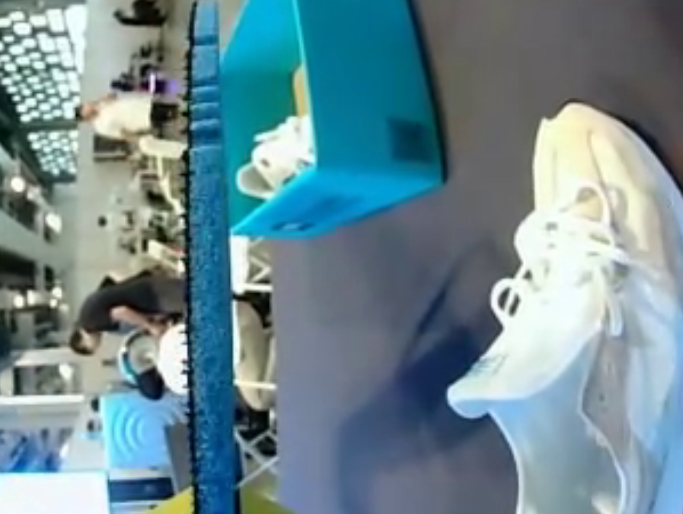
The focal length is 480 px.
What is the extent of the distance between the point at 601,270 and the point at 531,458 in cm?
11.5

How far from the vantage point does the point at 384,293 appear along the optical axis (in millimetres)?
584

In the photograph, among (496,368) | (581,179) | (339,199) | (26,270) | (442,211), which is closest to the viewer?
(496,368)

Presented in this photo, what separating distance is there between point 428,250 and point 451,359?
0.375ft

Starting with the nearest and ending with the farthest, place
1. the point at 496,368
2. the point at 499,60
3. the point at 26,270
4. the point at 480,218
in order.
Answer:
the point at 496,368, the point at 499,60, the point at 480,218, the point at 26,270

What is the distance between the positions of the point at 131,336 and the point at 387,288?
2768mm

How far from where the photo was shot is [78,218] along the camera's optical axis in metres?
6.41

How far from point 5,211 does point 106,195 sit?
1.71 meters

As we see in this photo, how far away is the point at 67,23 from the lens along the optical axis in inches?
230.01

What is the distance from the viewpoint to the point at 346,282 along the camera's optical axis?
68.1 centimetres

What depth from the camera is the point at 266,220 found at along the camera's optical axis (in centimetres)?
61.5

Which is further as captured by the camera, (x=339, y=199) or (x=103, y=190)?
(x=103, y=190)

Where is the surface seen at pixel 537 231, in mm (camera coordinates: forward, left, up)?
(253, -110, 16)

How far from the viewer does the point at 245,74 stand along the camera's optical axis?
0.78 meters

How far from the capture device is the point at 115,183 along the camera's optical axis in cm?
660.1

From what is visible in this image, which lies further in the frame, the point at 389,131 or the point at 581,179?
the point at 389,131

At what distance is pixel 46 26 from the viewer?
573.5cm

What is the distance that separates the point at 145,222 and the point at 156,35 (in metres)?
2.93

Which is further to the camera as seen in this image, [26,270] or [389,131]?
[26,270]

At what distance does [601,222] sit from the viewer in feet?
0.76

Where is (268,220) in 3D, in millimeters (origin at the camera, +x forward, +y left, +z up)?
(616, 93, 48)

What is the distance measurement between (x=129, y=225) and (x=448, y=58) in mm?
6953

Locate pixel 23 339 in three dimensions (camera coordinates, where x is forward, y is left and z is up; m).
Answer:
(6.079, 4.789, -1.192)
